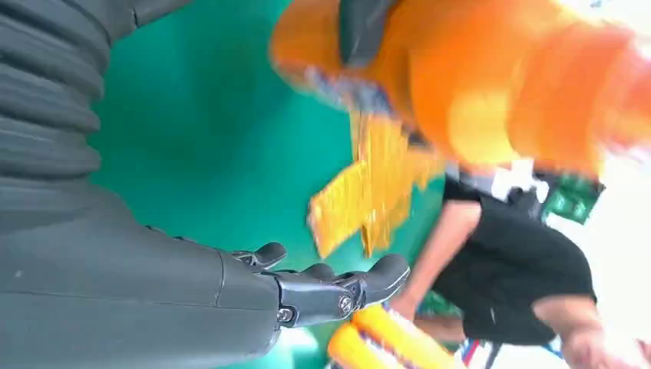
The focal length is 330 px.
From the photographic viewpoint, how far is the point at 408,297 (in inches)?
33.62

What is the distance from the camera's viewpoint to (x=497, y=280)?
2.894 ft

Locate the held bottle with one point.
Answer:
[476, 85]

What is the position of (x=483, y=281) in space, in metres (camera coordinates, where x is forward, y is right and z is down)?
(0.904, 0.430, 0.260)

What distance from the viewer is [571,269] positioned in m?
0.802

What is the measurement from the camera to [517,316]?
2.836ft

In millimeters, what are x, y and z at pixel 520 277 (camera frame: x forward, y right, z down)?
(853, 504, 235)

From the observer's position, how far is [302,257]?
0.459m

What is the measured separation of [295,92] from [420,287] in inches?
26.48

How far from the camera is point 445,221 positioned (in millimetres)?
840

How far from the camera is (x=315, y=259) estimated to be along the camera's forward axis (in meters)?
0.484

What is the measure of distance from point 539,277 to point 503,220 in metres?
0.167

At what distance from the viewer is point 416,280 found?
2.794ft
